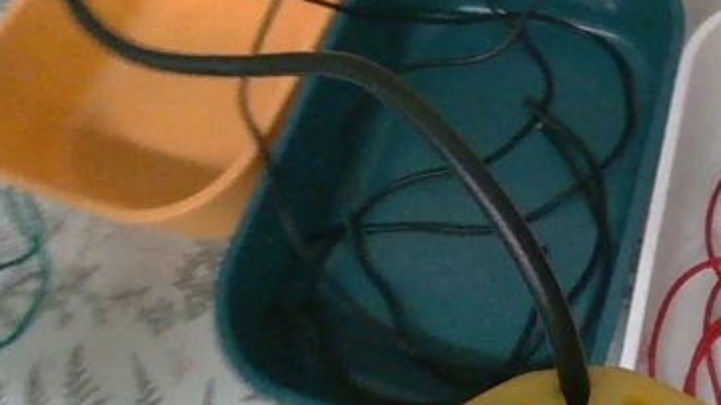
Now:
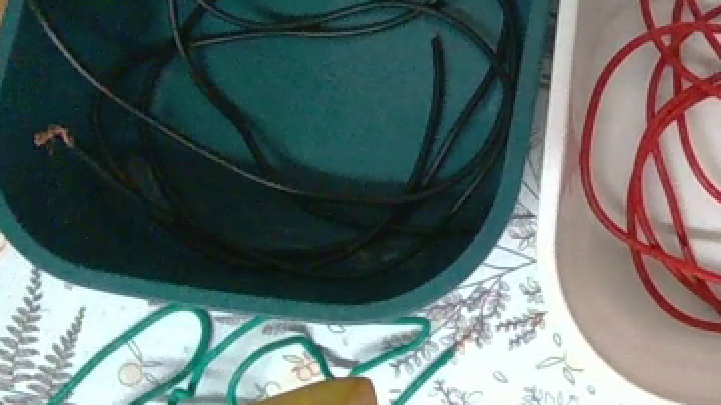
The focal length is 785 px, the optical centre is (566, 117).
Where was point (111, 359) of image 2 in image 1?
out of view
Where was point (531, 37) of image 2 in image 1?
[622, 255]
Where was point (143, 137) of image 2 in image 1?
[311, 297]
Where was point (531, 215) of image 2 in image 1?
hidden
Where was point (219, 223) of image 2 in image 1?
[357, 373]
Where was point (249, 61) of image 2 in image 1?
[398, 247]
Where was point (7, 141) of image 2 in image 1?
[234, 287]
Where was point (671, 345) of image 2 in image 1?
out of view
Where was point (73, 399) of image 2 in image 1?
out of view
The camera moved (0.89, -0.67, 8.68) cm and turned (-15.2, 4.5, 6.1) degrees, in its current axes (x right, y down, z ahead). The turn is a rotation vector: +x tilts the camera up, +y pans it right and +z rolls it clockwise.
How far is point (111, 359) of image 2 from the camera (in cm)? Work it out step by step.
Same point in image 1: out of view, so can't triangulate
Depth by eye ≈ 27.8 cm
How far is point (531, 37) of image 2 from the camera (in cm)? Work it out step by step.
Same point in image 1: (622, 255)
Lens distortion: small
Without the rotation = (622, 255) rotated by (15.2, -4.5, -6.1) degrees = (563, 42)
Disparity in x = 563 − 531 = 32 px
Pixels from centre = 563 − 566 = -3 px
Depth = (focal length × move right − pixels from centre × move ahead) / disparity = (785 × 0.89 − (-3) × 8.68) / 32 = (698.65 − (-26.04)) / 32 = 724.69 / 32 = 22.6 cm
